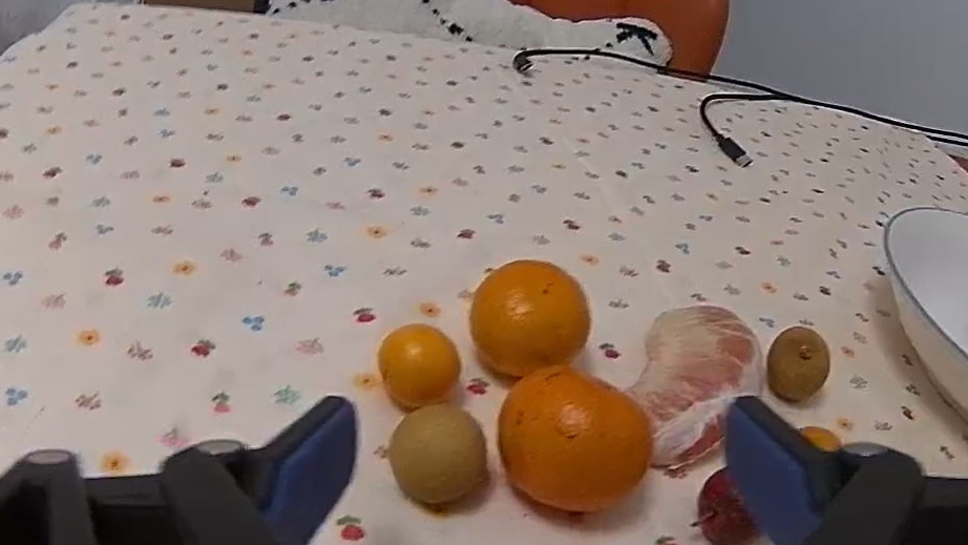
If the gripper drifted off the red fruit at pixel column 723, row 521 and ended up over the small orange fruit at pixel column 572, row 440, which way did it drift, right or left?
left
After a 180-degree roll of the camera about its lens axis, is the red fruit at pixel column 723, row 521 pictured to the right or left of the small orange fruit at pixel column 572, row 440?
left
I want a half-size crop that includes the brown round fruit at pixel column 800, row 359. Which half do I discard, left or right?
left
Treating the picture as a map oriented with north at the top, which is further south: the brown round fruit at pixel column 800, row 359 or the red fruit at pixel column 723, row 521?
the red fruit
